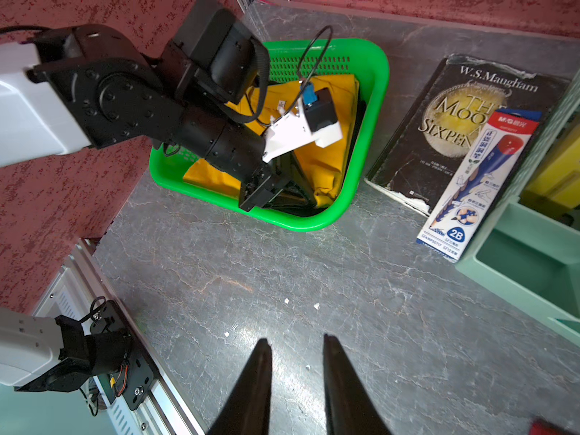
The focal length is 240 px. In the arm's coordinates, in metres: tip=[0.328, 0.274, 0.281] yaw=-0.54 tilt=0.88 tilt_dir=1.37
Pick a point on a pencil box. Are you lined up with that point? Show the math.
Pencil box: at (477, 180)
Spot straight below the gripper: (369, 323)
Gap right in the picture ≈ 0.145 m
Gap up in the picture ≈ 0.153 m
Picture right, in the arm's axes = (cos(yaw), sin(yaw)) = (cos(-0.54), sin(-0.54)) = (0.858, -0.514)
Picture up, in the arm's axes = (-sin(yaw), cos(yaw)) = (0.514, 0.858)
Move = gap right * picture right + gap up * picture up = 0.145 * (0.858, -0.514) + 0.153 * (0.514, 0.858) = (0.203, 0.057) m
Target = tip + move = (0.328, 0.274) + (0.203, 0.057) = (0.531, 0.331) m
Distance to move = sqrt(0.203^2 + 0.057^2) = 0.211 m
Lined up (within 0.02 m)? 0.211 >= 0.02, so no
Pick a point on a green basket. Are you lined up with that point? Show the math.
Green basket: at (375, 112)
Spot straight below the gripper: (369, 323)
Gap right in the picture ≈ 0.039 m
Gap up in the picture ≈ 0.242 m
Picture right, in the arm's axes = (cos(yaw), sin(yaw)) = (cos(-0.54), sin(-0.54)) = (0.858, -0.514)
Picture up, in the arm's axes = (-sin(yaw), cos(yaw)) = (0.514, 0.858)
Move = gap right * picture right + gap up * picture up = 0.039 * (0.858, -0.514) + 0.242 * (0.514, 0.858) = (0.158, 0.188) m
Target = tip + move = (0.328, 0.274) + (0.158, 0.188) = (0.486, 0.462) m
Distance to move = sqrt(0.158^2 + 0.188^2) = 0.246 m
Lined up (within 0.02 m)? 0.246 >= 0.02, so no
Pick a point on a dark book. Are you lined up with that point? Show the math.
Dark book: at (450, 124)
Spot straight below the gripper: (369, 323)
Gap right in the picture ≈ 0.136 m
Gap up in the picture ≈ 0.246 m
Picture right, in the arm's axes = (cos(yaw), sin(yaw)) = (cos(-0.54), sin(-0.54)) = (0.858, -0.514)
Picture up, in the arm's axes = (-sin(yaw), cos(yaw)) = (0.514, 0.858)
Move = gap right * picture right + gap up * picture up = 0.136 * (0.858, -0.514) + 0.246 * (0.514, 0.858) = (0.243, 0.141) m
Target = tip + move = (0.328, 0.274) + (0.243, 0.141) = (0.571, 0.415) m
Distance to move = sqrt(0.243^2 + 0.141^2) = 0.281 m
Lined up (within 0.02 m)? 0.281 >= 0.02, so no
